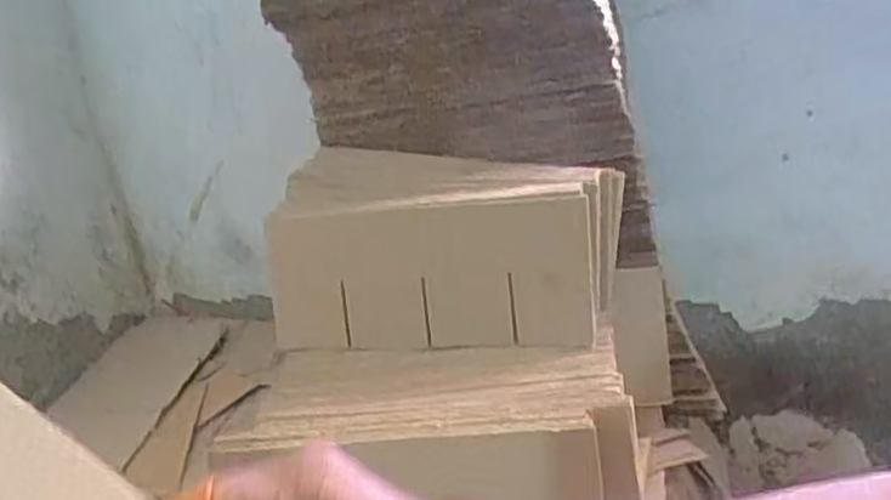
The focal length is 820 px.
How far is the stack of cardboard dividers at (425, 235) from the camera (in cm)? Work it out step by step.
Edge pixels: (269, 247), (618, 247)
Actual size ≈ 33.6 cm
Size in the image = 618 − 269 = 349 px
Depth = focal length × actual size ÷ size in the image = 820 × 33.6 ÷ 349 = 78.9 cm
